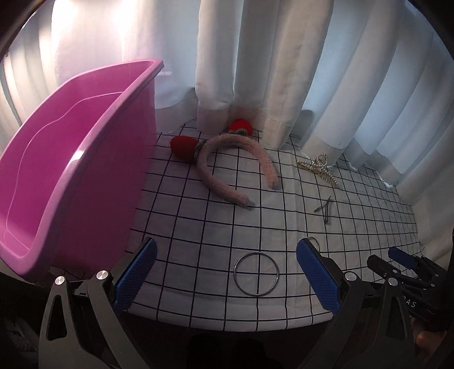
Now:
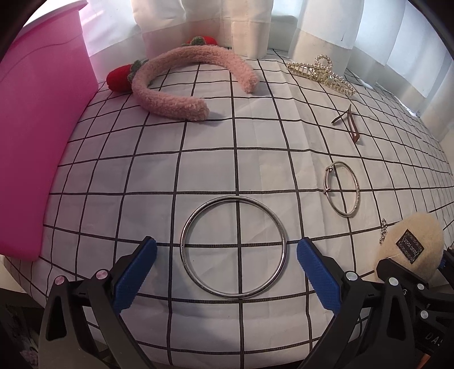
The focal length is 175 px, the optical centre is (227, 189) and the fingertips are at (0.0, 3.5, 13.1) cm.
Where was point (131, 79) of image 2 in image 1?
[196, 158]
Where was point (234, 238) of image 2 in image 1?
[257, 270]
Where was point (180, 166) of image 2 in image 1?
[233, 234]
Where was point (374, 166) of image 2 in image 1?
[333, 238]
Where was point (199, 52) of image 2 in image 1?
[241, 142]
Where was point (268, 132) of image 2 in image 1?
[277, 218]
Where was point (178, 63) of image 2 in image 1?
[224, 145]
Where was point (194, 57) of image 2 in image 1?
[236, 143]
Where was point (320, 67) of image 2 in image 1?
[318, 166]
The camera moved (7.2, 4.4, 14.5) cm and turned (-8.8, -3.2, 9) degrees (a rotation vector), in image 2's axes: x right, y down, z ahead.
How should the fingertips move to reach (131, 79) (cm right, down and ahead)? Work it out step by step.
Same point in image 1: (196, 158)
Lens distortion: too large to triangulate
Estimated depth: about 16.6 cm
Right of the camera: about -12.3 cm
Down from the camera: about -14.2 cm
From the fingertips = (right, down, depth) - fingertips = (-12.3, -14.2, 16.6) - (0.0, 3.5, 13.1) = (-12.3, -17.7, 3.5) cm
Between the fingers? no
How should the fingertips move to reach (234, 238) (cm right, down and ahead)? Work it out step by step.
Same point in image 1: (257, 270)
Lens distortion: too large to triangulate
Estimated depth: about 11.6 cm
Right of the camera = (x - centre x) * depth / focal length = (234 - 227) * 11.6 / 175 = 0.5 cm
Down from the camera = (y - centre y) * depth / focal length = (238 - 189) * 11.6 / 175 = 3.2 cm
From the fingertips = (right, down, depth) - fingertips = (0.5, 3.2, 11.6) - (0.0, 3.5, 13.1) = (0.5, -0.3, -1.5) cm
Between the fingers? yes
